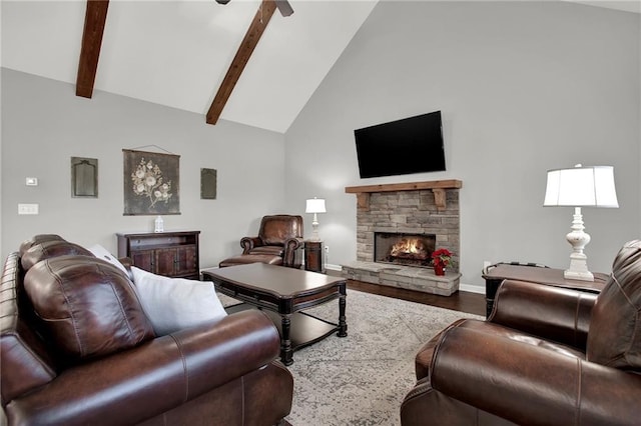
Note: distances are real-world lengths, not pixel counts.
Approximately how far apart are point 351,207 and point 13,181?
14.7 feet

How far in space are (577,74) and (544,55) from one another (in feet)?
1.36

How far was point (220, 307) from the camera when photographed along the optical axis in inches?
53.3

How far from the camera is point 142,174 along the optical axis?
183 inches

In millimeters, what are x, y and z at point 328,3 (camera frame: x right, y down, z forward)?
(113, -3145, 4672)

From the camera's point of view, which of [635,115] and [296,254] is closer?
[635,115]

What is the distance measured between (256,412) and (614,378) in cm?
121

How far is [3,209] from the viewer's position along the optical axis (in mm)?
3625

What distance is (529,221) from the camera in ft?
12.0

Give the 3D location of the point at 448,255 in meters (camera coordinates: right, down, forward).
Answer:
(1.67, 0.56, 4.07)

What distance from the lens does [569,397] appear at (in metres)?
0.82

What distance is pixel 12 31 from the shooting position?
11.3ft

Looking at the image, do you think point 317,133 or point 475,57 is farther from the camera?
point 317,133

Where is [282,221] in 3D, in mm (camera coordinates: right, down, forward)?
(-658, 149, 5465)

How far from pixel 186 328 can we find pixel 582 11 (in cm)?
466

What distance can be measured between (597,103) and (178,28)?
16.4ft

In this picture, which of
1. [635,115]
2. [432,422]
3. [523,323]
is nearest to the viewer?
[432,422]

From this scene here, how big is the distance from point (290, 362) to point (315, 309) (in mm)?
1140

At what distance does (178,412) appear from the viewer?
3.50 ft

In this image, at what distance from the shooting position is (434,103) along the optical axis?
437 cm

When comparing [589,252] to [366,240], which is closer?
[589,252]

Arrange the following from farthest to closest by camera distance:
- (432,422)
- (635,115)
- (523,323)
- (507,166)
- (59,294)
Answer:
(507,166), (635,115), (523,323), (432,422), (59,294)

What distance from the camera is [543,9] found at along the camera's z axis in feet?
11.5
